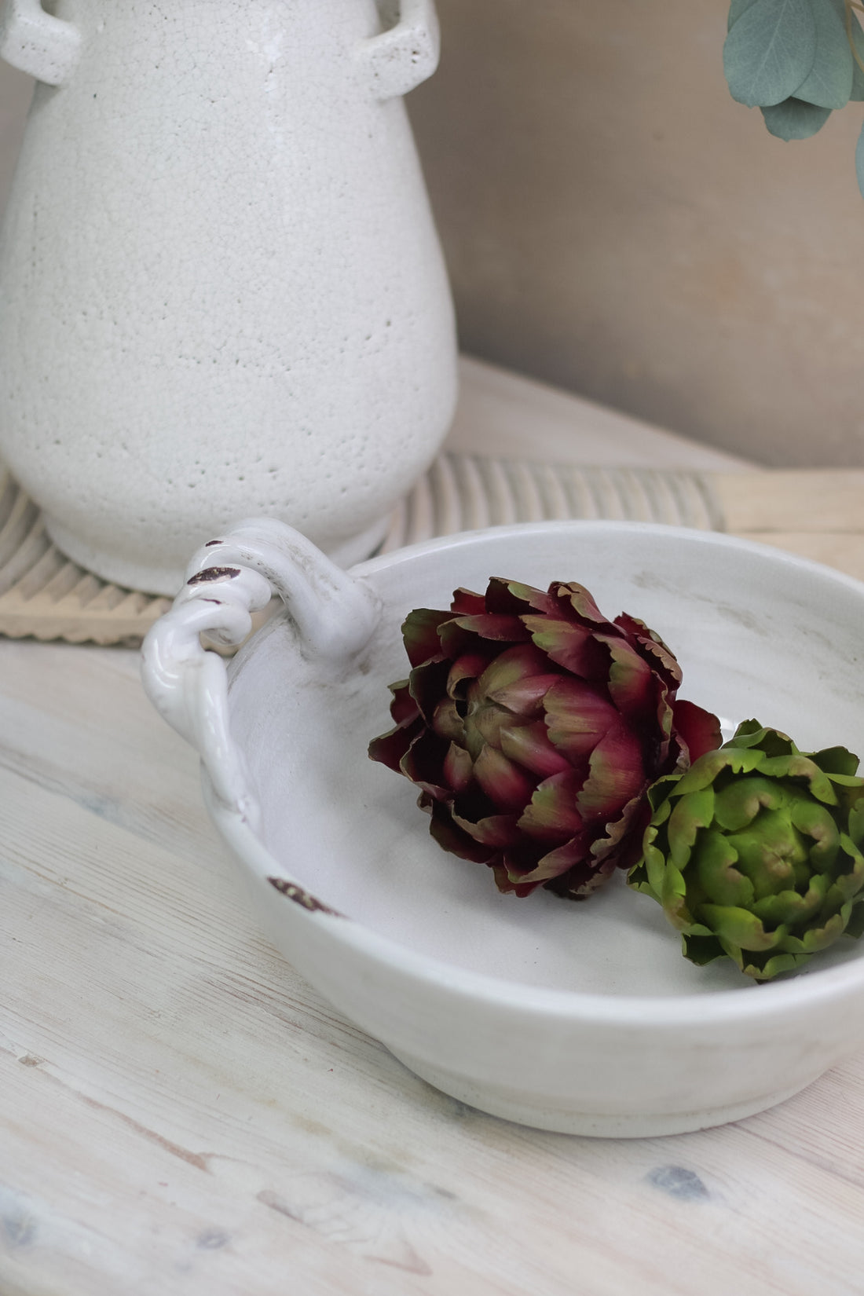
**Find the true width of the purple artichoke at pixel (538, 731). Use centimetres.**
10.1 centimetres

